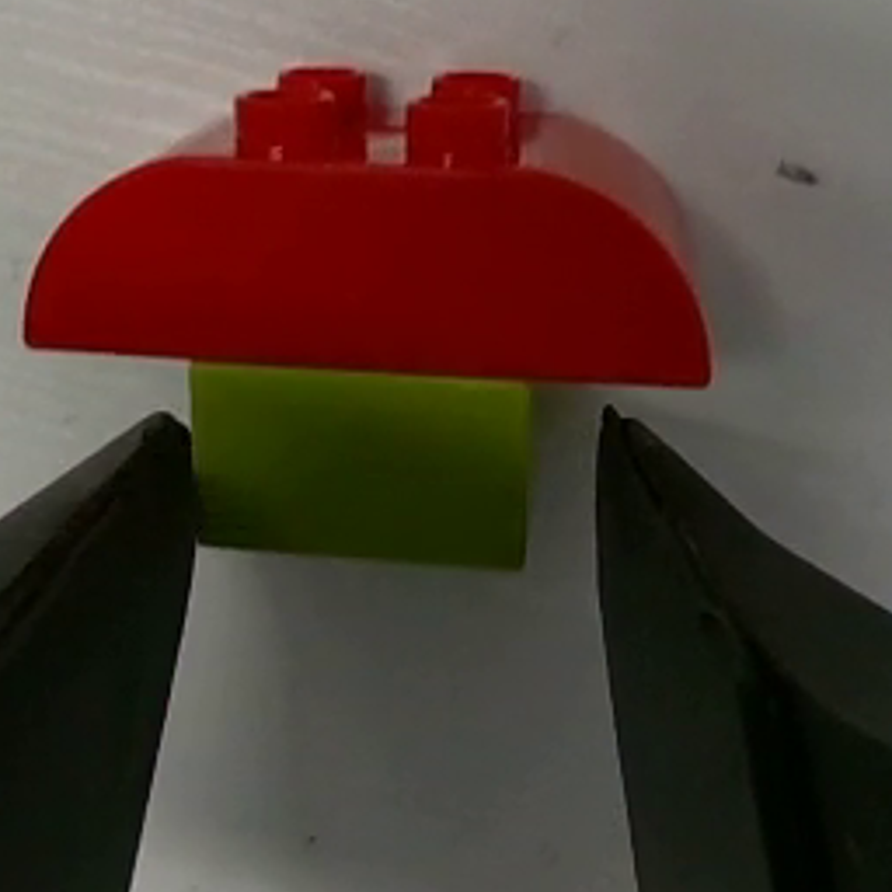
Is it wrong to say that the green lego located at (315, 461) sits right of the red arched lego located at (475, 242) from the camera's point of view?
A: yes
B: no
A: yes

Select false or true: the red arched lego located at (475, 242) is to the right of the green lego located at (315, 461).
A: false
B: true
B: true

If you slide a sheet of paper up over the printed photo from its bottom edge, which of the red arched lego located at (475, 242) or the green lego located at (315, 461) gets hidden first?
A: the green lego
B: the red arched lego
A: the green lego

